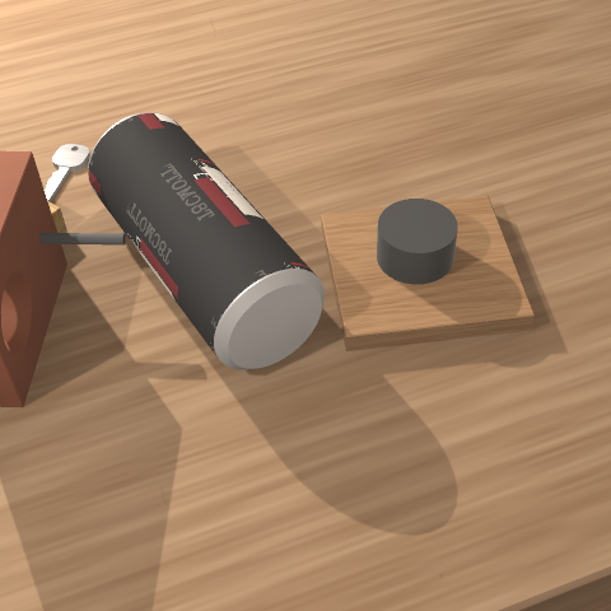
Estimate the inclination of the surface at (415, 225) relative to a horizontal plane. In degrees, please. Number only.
0
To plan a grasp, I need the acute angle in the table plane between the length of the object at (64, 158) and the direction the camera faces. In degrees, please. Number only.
17
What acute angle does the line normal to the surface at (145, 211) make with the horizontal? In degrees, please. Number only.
41
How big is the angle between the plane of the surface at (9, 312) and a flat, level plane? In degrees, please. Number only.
41
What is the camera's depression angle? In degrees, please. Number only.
48
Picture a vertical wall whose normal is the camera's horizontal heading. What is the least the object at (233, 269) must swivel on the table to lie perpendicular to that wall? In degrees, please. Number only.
31
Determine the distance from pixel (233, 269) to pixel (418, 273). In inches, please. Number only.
4
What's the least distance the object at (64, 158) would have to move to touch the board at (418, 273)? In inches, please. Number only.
5
